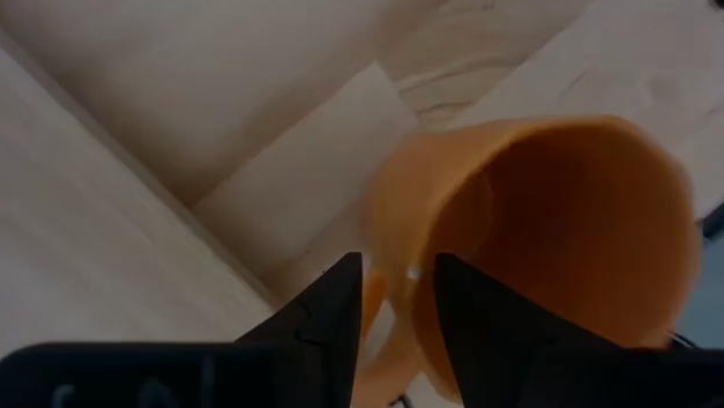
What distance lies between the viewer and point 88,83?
157 millimetres

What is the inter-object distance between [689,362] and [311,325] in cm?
5.0

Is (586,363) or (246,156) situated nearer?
(586,363)

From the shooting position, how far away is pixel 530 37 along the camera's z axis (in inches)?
7.61

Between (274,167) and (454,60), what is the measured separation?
10.4cm

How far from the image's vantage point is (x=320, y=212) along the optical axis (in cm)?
19.2

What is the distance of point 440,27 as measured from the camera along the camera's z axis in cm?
18.3

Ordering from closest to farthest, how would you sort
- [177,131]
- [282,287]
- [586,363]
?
[586,363] → [177,131] → [282,287]

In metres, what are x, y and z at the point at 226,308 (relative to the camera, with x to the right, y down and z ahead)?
(-0.054, 0.041, 0.148)

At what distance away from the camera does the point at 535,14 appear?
0.191 m

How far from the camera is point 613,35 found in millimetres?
202

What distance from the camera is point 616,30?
0.662 feet

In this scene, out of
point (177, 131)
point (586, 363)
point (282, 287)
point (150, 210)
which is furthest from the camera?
point (282, 287)

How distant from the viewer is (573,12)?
195 millimetres

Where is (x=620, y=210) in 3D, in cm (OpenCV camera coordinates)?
(8.8, 0.2, 12.6)

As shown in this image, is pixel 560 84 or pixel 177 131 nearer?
pixel 177 131

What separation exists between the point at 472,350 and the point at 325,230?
0.126 metres

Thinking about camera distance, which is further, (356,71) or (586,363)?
(356,71)

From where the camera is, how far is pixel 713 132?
0.748 ft

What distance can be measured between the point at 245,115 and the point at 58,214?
81mm

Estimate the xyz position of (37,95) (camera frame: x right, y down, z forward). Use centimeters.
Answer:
(-10.3, -3.4, 11.8)
